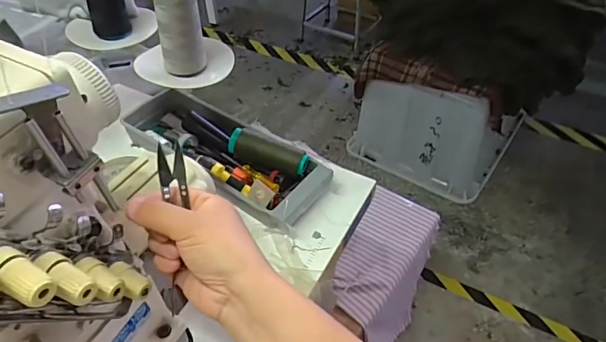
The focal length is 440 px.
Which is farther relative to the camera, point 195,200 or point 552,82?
point 552,82

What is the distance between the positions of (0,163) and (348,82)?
1833 mm

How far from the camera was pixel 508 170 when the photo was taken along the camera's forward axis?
1.554m

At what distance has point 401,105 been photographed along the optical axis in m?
1.505

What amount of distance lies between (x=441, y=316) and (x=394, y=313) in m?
0.236

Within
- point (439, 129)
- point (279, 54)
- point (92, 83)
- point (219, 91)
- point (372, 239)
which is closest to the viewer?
point (92, 83)

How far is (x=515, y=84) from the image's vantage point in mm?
1344

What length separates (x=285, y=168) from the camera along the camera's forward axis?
0.623 meters

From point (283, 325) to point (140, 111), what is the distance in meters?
0.533

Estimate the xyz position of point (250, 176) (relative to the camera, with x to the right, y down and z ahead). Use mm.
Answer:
(-74, 8, 627)

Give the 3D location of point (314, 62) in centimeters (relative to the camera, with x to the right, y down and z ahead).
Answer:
(5.4, -53.3, 217.7)

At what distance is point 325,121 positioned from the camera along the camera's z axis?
185.2cm

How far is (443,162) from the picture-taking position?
4.930 ft

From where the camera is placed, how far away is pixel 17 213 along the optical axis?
0.290 metres

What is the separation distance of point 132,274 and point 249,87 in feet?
5.763

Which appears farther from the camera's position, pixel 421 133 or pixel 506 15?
pixel 421 133

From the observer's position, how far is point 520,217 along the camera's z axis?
1.489 metres

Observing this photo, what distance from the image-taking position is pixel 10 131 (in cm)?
26.7

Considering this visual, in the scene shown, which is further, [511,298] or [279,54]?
[279,54]

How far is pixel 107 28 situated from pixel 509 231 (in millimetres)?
1332

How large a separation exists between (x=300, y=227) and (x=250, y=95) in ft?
4.826

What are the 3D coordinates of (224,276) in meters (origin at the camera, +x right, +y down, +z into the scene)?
(-0.055, 0.075, 0.314)

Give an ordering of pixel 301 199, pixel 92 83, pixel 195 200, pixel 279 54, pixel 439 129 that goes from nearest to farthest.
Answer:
pixel 92 83
pixel 195 200
pixel 301 199
pixel 439 129
pixel 279 54
